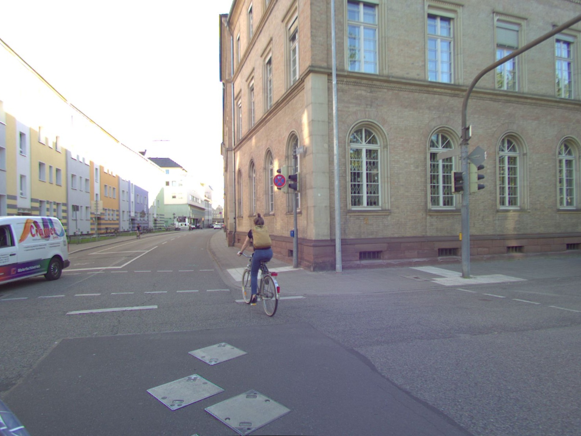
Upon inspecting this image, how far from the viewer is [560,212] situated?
14347 millimetres

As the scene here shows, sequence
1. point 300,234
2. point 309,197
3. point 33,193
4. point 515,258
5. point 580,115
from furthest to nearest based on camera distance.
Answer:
point 33,193 > point 580,115 > point 515,258 > point 300,234 > point 309,197

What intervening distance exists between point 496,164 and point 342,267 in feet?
24.1

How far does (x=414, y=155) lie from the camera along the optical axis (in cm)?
1215

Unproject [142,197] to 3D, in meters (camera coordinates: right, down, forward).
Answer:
(-24.62, -3.33, 59.42)

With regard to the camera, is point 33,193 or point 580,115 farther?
point 33,193

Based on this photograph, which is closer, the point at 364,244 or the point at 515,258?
the point at 364,244

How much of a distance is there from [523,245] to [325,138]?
341 inches

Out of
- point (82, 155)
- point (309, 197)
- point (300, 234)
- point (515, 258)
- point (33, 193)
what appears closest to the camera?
point (309, 197)

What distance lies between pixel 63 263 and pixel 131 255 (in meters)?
7.61

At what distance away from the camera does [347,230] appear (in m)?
11.3

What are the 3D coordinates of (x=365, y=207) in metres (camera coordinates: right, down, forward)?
(2.40, -0.34, 11.76)

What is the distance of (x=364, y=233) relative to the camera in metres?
11.4

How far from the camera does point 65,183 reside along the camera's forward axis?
30972 mm

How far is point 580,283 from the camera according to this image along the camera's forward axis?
892 centimetres

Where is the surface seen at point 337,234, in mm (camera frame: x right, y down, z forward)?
(1333, 443, 10333)

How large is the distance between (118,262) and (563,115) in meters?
18.5

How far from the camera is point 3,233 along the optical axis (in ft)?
27.9

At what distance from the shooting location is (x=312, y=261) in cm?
1080

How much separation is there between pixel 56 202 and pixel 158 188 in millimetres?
43126

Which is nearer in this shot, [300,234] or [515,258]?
[300,234]

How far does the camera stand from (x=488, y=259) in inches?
509

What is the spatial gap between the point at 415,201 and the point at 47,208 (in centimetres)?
2735
